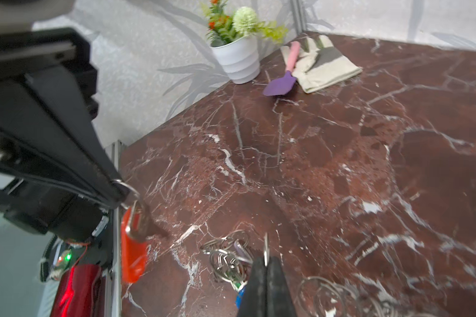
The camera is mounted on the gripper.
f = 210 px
Width-wise, the white flower pot near (237,56) comes in at 10.7 centimetres.
Along the camera's viewing axis, the purple spatula near (280,86) is 51.5 centimetres out.
